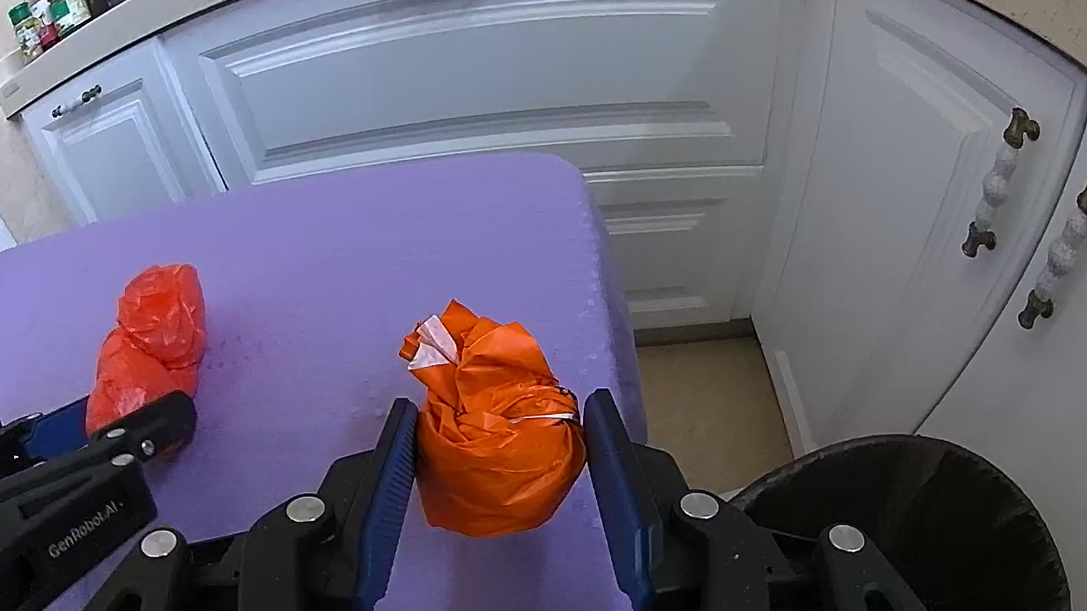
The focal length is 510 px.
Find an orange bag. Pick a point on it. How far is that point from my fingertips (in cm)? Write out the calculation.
Where the fingertips would meet: at (504, 426), depth ~ 12.9 cm
Orange bag: at (500, 445), depth ~ 10.0 cm
Forward = object depth - fingertip depth = 10.0 - 12.9 = -2.9 cm
Right of the fingertips ~ -0.1 cm
Down from the fingertips ~ -0.4 cm
Total distance = sqrt(forward**2 + right**2 + down**2) = sqrt((-2.9)**2 + (-0.1)**2 + (-0.4)**2) = 2.9 cm
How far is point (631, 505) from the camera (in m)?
0.077
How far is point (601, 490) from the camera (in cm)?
9.5
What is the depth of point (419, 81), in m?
0.566
